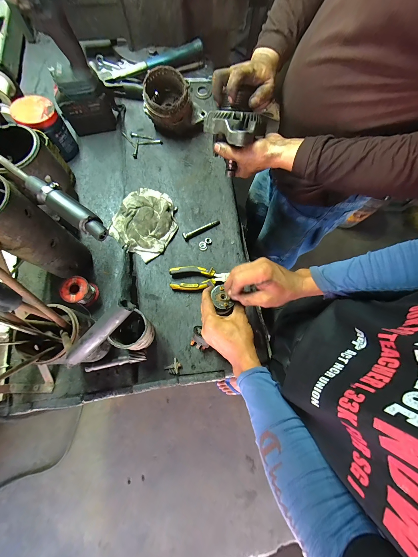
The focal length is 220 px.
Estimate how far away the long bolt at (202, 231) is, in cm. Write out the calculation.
Edge pixels: (183, 238), (218, 220)
True size ≈ 9.8 cm
Apparent size = √((218 − 183)² + (238 − 220)²) = 39 px
Depth = focal length × true size ÷ apparent size = 220 × 9.8 ÷ 39 = 55.3 cm
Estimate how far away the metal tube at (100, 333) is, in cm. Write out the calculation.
Edge pixels: (130, 301), (67, 366)
True size ≈ 8.4 cm
Apparent size = √((130 − 67)² + (366 − 301)²) = 91 px
Depth = focal length × true size ÷ apparent size = 220 × 8.4 ÷ 91 = 20.3 cm
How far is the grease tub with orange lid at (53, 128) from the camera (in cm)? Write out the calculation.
Edge pixels: (14, 100), (79, 151)
True size ≈ 20.1 cm
Apparent size = √((79 − 14)² + (151 − 100)²) = 83 px
Depth = focal length × true size ÷ apparent size = 220 × 20.1 ÷ 83 = 53.3 cm
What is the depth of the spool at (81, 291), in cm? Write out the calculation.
Edge pixels: (59, 291), (99, 291)
True size ≈ 8.5 cm
Apparent size = 99 − 59 = 40 px
Depth = focal length × true size ÷ apparent size = 220 × 8.5 ÷ 40 = 46.8 cm
